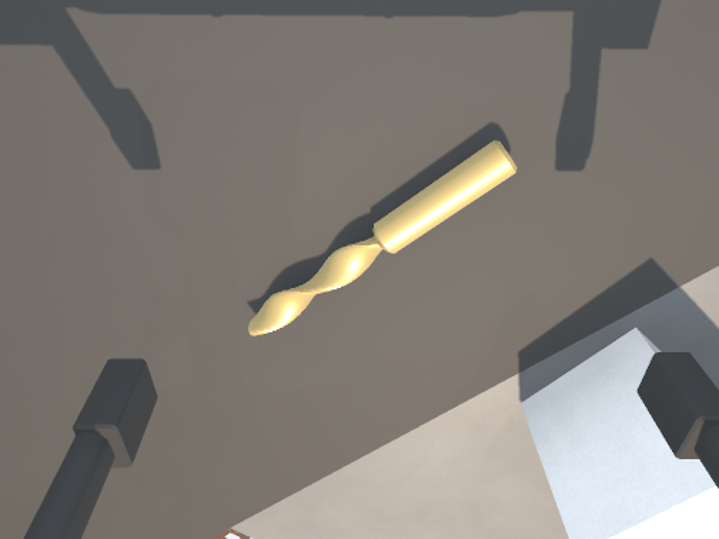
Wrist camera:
[INFO] the box seen at (618,455) distance to camera (centimetres): 14.8
[INFO] point (615,508) camera distance (centimetres): 14.1
[INFO] point (196,481) range from camera (centimetres): 21.0
[INFO] point (194,454) range from camera (centimetres): 20.1
[INFO] point (223,94) camera depth (centimetres): 12.8
